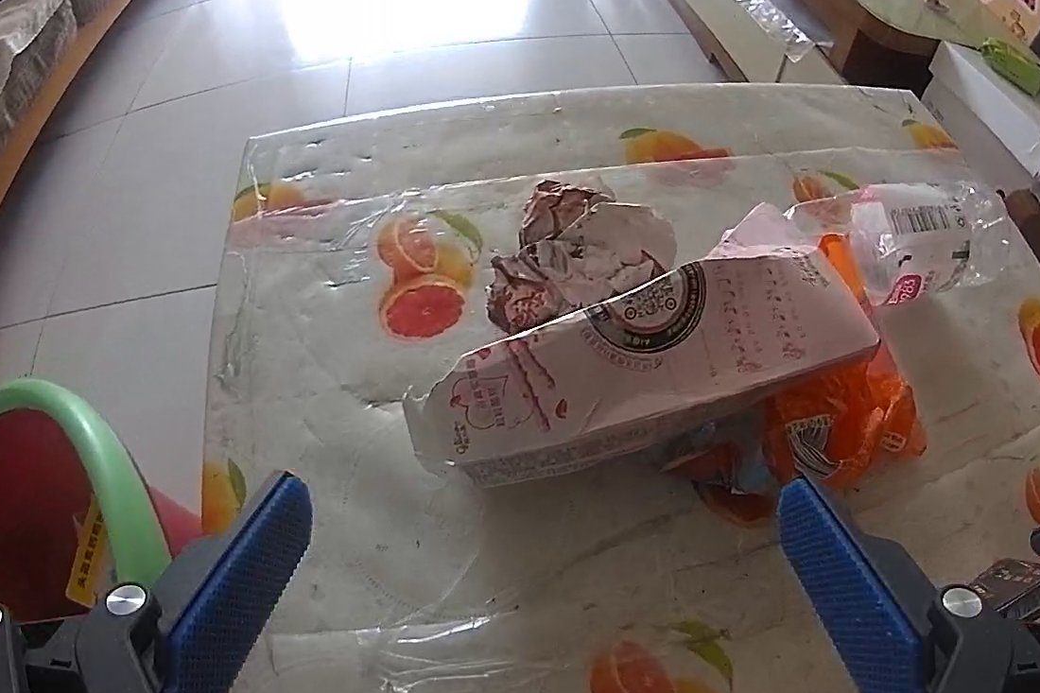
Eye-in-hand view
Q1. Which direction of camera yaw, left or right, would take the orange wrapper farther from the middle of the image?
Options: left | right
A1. left

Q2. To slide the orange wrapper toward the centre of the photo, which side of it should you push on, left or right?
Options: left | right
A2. right

